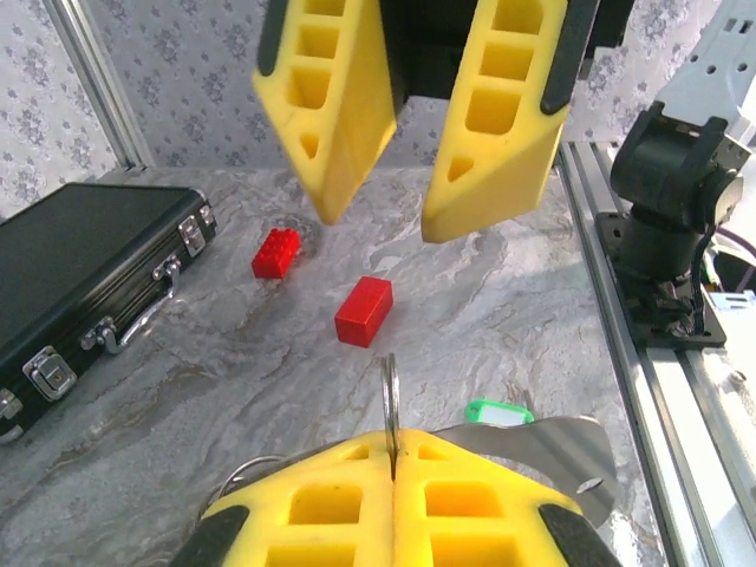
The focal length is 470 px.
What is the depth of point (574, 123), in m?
0.67
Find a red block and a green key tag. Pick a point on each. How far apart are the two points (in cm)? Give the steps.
Red block: pixel (366, 307), depth ~ 40.1 cm
Green key tag: pixel (481, 410), depth ~ 33.9 cm
Gap in the image plane ~ 11.2 cm
Depth gap = 40.1 - 33.9 = 6.2 cm
Distance = sqrt(gap in the image plane**2 + depth gap**2) = sqrt(11.2**2 + 6.2**2) = 12.8 cm
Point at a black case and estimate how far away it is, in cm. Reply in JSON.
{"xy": [92, 259], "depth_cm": 42.3}
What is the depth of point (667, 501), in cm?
28.4
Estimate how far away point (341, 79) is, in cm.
11.0
